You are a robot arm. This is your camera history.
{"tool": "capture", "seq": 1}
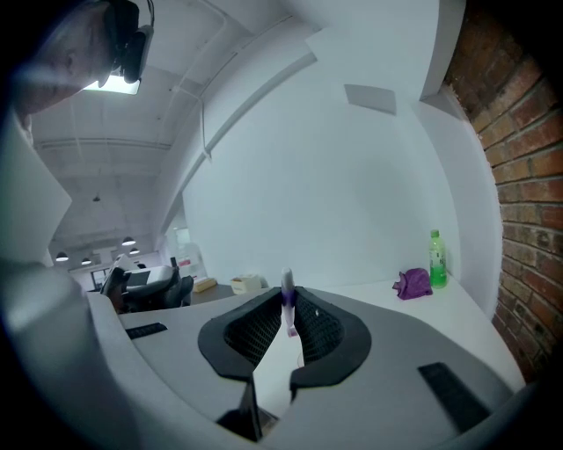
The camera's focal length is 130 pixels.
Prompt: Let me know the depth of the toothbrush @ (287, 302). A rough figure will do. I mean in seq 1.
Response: Close to 97 mm.

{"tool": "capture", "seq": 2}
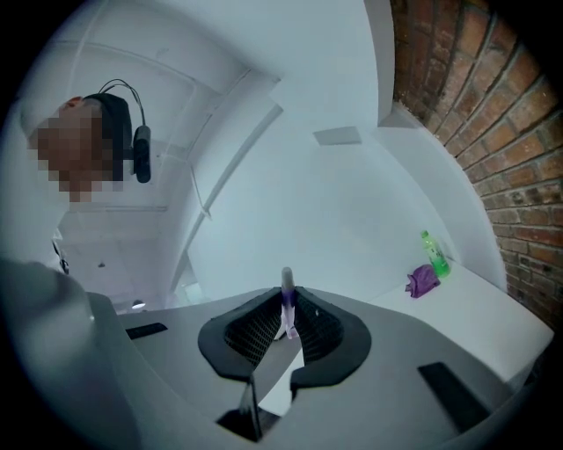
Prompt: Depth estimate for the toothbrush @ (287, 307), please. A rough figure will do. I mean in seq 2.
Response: Somewhere near 98 mm.

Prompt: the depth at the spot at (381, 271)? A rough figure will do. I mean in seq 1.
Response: Roughly 478 mm.

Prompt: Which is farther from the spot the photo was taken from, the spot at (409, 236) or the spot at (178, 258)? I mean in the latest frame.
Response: The spot at (178, 258) is more distant.

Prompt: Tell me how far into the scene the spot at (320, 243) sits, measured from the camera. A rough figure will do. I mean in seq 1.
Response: About 620 mm from the camera.

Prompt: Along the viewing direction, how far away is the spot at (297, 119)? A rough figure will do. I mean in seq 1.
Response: I'd estimate 609 mm.

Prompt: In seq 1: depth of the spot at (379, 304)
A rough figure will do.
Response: Estimated at 356 mm.

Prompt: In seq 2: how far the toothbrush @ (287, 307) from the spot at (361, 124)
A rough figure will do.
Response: 657 mm

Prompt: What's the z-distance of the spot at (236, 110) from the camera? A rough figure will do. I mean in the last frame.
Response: Roughly 951 mm from the viewpoint.

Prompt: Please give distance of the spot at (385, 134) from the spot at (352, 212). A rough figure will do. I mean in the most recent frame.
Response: Just about 363 mm.

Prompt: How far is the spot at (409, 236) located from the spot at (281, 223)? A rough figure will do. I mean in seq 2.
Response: About 667 mm.

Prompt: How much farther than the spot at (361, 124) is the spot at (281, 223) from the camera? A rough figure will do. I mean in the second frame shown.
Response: Approximately 375 mm.

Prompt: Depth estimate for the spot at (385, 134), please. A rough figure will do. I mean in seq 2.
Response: Its depth is about 378 mm.

